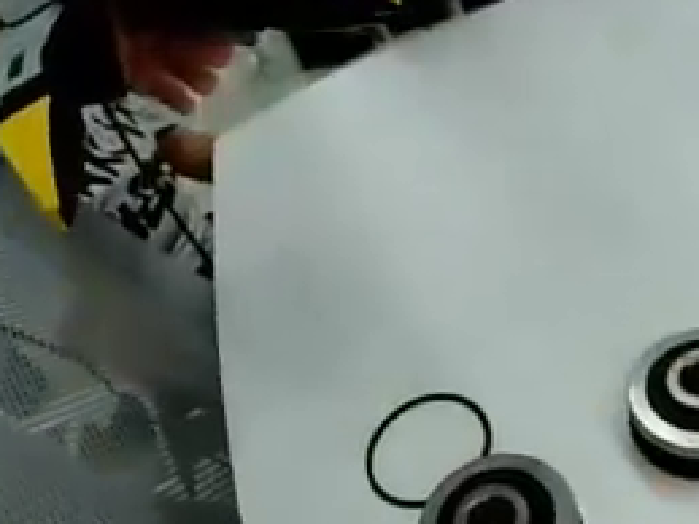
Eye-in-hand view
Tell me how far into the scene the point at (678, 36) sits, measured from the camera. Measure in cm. 34.5 cm.
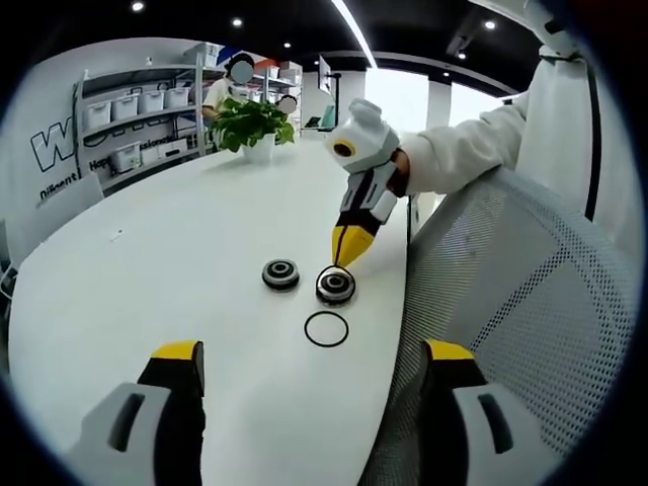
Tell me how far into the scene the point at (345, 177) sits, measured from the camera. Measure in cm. 65.5 cm.
